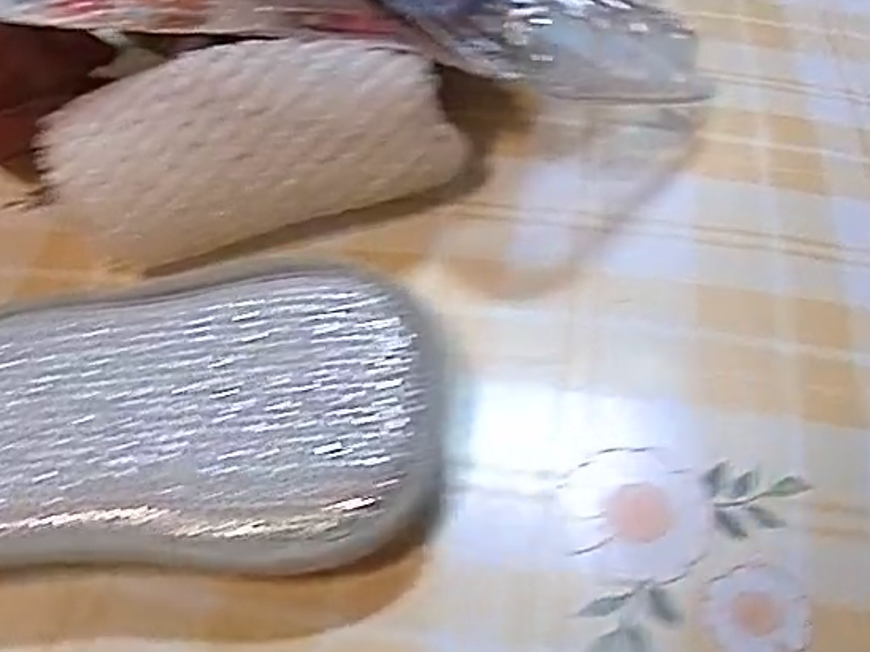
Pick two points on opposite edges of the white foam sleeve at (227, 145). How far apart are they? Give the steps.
Real size ~ 12.1 cm
Edge pixels: (49, 198), (441, 82)
Size in pixels = sqrt((441 - 49)**2 + (198 - 82)**2) = 409 px
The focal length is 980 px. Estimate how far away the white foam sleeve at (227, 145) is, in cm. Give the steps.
Depth = focal length * real size / size in pixels = 980 * 12.1 / 409 = 29.0 cm
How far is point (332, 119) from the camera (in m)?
0.273
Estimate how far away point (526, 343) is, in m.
0.265
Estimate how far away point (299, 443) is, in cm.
22.5
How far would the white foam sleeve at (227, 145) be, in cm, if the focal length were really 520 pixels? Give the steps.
Depth = focal length * real size / size in pixels = 520 * 12.1 / 409 = 15.4 cm
